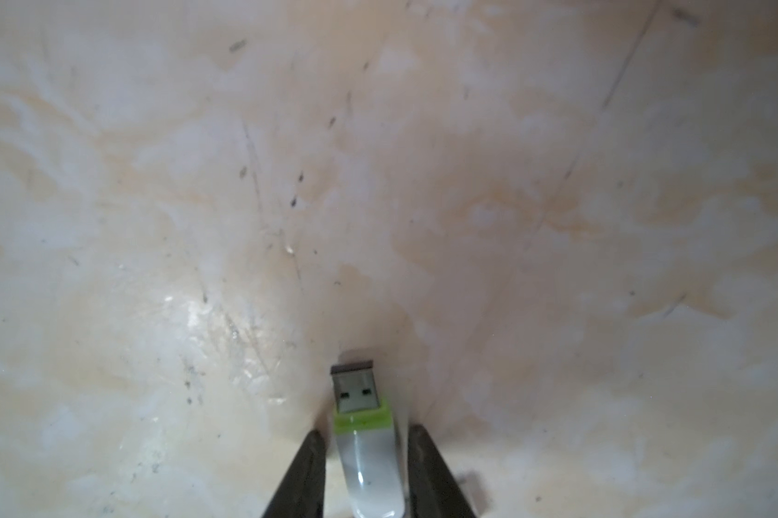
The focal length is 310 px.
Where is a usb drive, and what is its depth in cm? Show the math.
Position in the image: (362, 417)
Opposite edges: (338, 449), (395, 442)
Span in the image = sqrt((395 - 338)^2 + (449 - 442)^2) = 57 px
Real span ≈ 1.6 cm
Depth = focal length * real span / span in the image = 310 * 1.6 / 57 = 8.7 cm
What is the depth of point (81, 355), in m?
0.086
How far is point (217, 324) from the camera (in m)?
0.084
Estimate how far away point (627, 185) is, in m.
0.074
